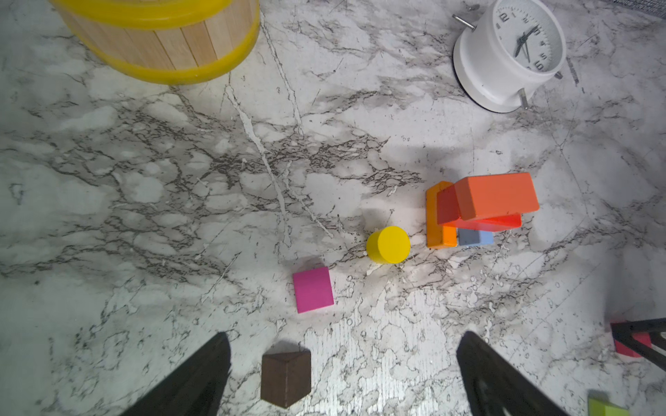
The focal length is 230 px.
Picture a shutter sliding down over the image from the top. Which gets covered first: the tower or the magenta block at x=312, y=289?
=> the tower
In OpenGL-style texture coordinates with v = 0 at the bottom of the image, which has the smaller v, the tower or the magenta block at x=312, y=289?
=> the magenta block
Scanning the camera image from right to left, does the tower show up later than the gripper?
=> no
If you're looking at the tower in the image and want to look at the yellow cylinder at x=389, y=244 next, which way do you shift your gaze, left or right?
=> left
